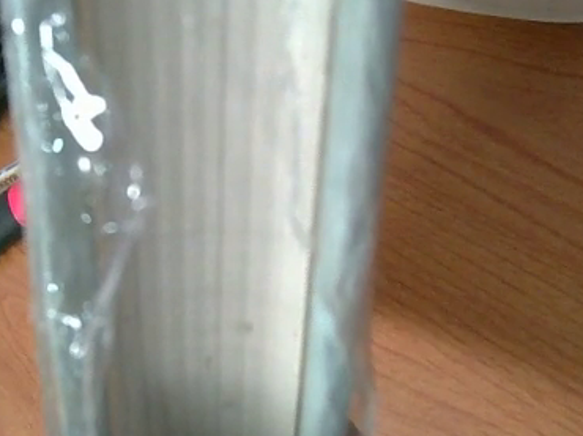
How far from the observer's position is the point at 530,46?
0.723 feet

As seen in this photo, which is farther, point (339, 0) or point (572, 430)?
point (572, 430)

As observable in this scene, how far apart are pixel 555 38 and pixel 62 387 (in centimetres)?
21.0

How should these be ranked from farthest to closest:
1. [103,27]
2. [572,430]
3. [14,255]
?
[14,255] → [572,430] → [103,27]

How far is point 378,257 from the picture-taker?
0.758 feet

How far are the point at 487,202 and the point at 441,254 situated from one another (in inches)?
0.91

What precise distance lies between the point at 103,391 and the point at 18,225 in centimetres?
28.1

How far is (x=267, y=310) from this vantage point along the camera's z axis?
57 mm

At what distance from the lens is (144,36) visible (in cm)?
4.9

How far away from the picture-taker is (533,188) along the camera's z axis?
212mm

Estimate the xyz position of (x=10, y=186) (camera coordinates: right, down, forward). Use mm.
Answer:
(-152, -17, 317)

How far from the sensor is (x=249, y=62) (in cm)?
5.1

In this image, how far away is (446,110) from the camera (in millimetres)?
229

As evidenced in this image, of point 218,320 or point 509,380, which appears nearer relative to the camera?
point 218,320

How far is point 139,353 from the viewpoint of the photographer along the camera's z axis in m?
0.06

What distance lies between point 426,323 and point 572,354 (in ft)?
0.14

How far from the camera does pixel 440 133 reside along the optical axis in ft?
0.75

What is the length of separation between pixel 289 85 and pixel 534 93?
18.7 centimetres

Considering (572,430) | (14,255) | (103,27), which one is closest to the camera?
(103,27)

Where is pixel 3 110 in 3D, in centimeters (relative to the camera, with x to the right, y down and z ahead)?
(-16.9, -6.3, 34.4)

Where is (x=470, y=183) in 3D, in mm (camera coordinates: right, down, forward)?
(61, -12, 221)

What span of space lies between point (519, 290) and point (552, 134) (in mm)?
52
